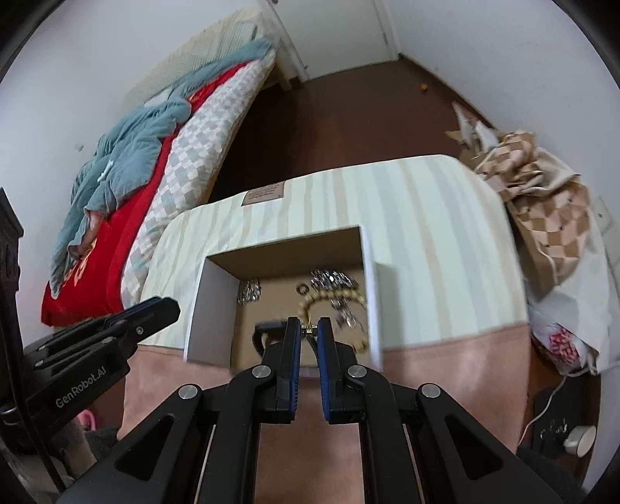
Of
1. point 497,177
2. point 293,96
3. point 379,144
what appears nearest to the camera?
point 497,177

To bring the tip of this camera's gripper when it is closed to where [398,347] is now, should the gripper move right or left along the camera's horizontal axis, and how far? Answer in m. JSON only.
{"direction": "right", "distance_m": 0.084}

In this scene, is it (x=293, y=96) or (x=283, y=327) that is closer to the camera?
(x=283, y=327)

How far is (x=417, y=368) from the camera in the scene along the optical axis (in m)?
0.189

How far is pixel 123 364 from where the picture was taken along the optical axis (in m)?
0.078

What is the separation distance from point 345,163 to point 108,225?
0.977m

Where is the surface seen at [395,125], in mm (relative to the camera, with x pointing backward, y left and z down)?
(-1025, -447, -713)

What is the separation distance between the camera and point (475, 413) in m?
0.145

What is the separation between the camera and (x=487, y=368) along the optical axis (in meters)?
0.160

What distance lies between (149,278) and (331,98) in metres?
1.590

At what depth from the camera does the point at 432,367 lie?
0.184 metres

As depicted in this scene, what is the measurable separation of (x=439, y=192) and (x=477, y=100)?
107.5 cm

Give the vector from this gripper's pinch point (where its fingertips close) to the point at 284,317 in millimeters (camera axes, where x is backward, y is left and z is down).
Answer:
(-133, 28, 24)

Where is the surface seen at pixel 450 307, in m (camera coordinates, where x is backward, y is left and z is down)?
(-0.201, -0.139, 0.043)

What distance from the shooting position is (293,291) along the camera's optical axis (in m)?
0.273

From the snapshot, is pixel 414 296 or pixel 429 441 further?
pixel 414 296

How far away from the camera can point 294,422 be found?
8.01 inches

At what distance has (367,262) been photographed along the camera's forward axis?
0.180 m

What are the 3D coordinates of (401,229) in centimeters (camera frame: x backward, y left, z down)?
(-25.8, -10.7, -3.9)

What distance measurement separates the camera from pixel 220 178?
1.312 meters

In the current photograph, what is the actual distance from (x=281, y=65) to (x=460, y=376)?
7.684ft

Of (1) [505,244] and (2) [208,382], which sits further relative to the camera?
(2) [208,382]

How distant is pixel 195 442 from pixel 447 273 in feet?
0.810

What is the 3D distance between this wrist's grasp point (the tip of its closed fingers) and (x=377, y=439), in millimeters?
85

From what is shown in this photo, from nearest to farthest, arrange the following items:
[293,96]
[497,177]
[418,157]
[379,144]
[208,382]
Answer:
[208,382] → [418,157] → [497,177] → [379,144] → [293,96]

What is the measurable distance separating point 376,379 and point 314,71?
235.7cm

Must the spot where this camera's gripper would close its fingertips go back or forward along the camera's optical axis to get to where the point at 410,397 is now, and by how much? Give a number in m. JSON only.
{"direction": "back", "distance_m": 0.063}
